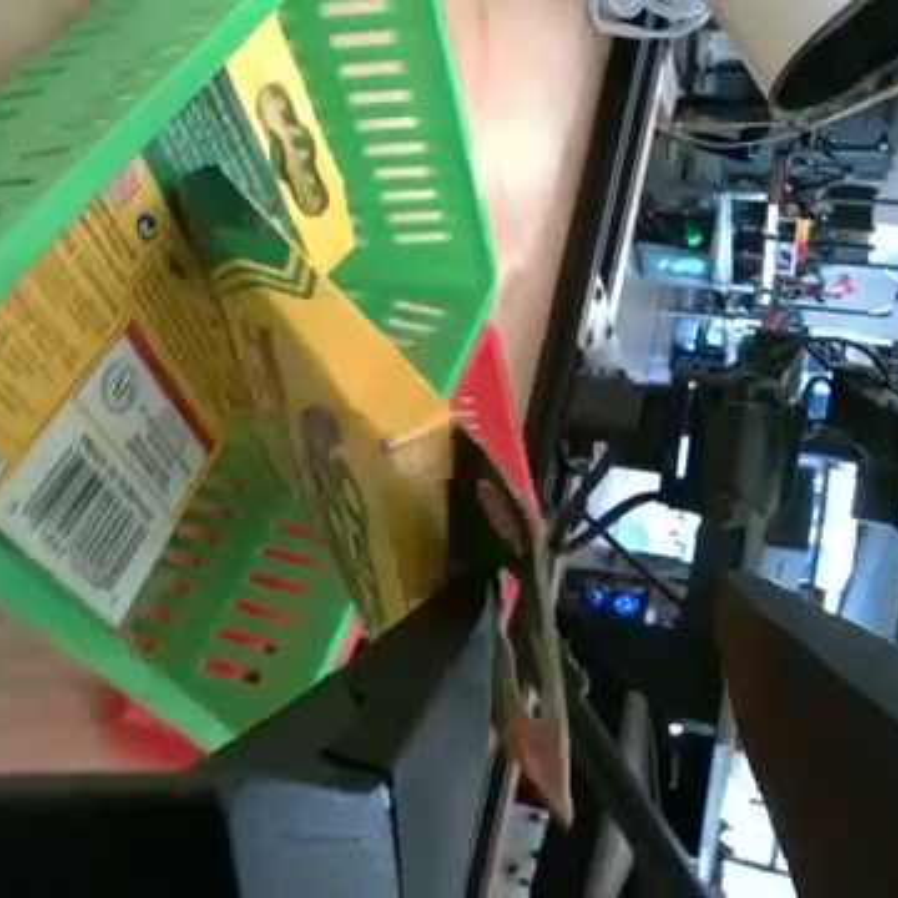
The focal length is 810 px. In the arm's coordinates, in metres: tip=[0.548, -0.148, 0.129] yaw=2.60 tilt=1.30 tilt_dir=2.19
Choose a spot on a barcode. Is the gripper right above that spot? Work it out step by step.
Barcode: pixel (83, 512)
Going straight down, the gripper lands at: (390, 546)
Offset right in the picture ≈ 0.004 m
Offset up in the picture ≈ -0.016 m (measured parallel to the ground, though from here the point appears above the landing spot)
Picture right, in the arm's axes = (cos(yaw), sin(yaw)) = (cos(2.60), sin(2.60)) = (-0.857, 0.516)
Picture up, in the arm's axes = (-sin(yaw), cos(yaw)) = (-0.516, -0.857)
Move = offset right × picture right + offset up × picture up = 0.004 × (-0.857, 0.516) + (-0.016) × (-0.516, -0.857) = (0.005, 0.016) m
New position = tip + move = (0.548, -0.148) + (0.005, 0.016) = (0.553, -0.132) m
Distance to move = √(0.005² + 0.016²) = 0.017 m
Lined up (within 0.02 m)? 0.017 < 0.02, so yes
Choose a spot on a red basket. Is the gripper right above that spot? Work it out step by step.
Red basket: pixel (482, 402)
Going straight down, the gripper lands at: (390, 546)
Offset right in the picture ≈ 0.128 m
Offset up in the picture ≈ -0.081 m (measured parallel to the ground, though from here the point appears above the landing spot)
Picture right, in the arm's axes = (cos(yaw), sin(yaw)) = (cos(2.60), sin(2.60)) = (-0.857, 0.516)
Picture up, in the arm's axes = (-sin(yaw), cos(yaw)) = (-0.516, -0.857)
Move = offset right × picture right + offset up × picture up = 0.128 × (-0.857, 0.516) + (-0.081) × (-0.516, -0.857) = (-0.068, 0.135) m
New position = tip + move = (0.548, -0.148) + (-0.068, 0.135) = (0.480, -0.013) m
Distance to move = √((-0.068)² + 0.135²) = 0.151 m
Lined up (within 0.02 m)? 0.151 ≥ 0.02, so no
